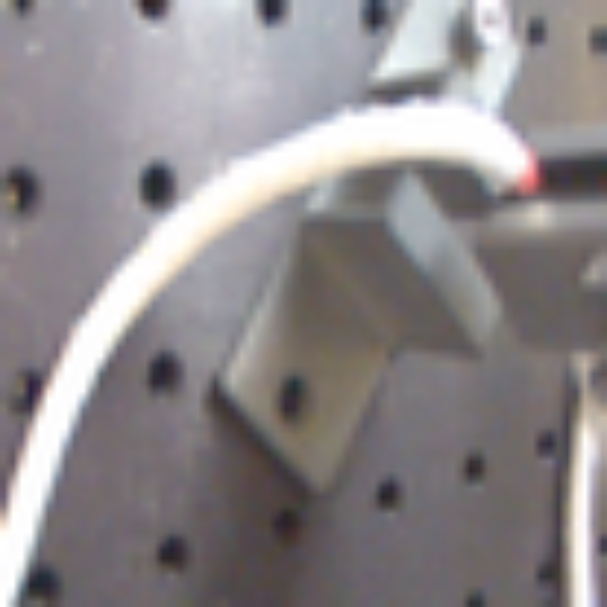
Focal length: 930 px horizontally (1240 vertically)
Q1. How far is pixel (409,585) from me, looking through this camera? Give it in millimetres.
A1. 194 millimetres

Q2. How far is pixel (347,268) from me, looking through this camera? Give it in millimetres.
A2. 170 millimetres

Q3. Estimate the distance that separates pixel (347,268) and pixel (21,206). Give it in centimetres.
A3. 5.9 centimetres

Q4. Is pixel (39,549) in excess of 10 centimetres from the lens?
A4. Yes

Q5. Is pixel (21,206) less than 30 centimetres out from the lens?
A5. Yes

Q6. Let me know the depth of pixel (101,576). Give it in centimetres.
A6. 15.3 centimetres

